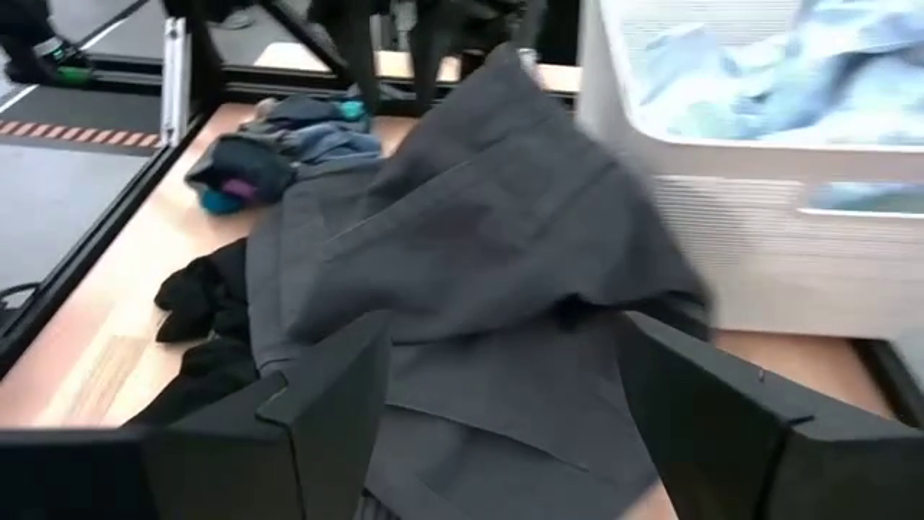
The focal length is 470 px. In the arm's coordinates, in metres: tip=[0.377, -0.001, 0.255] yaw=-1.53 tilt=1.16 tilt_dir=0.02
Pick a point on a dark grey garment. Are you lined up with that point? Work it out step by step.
Dark grey garment: pixel (493, 236)
Where the gripper would land if lowered straight down: below the picture
Error right in the picture ~ 0.012 m
Error up in the picture ~ 0.143 m
Picture right, in the arm's axes = (cos(yaw), sin(yaw)) = (cos(-1.53), sin(-1.53)) = (0.041, -0.999)
Picture up, in the arm's axes = (-sin(yaw), cos(yaw)) = (0.999, 0.041)
Move = error right * picture right + error up * picture up = 0.012 * (0.041, -0.999) + 0.143 * (0.999, 0.041) = (0.143, -0.006) m
Target = tip + move = (0.377, -0.001) + (0.143, -0.006) = (0.520, -0.007) m
Distance to move = sqrt(0.143**2 + (-0.006)**2) = 0.143 m
Lined up (within 0.02 m)? 0.143 >= 0.02, so no
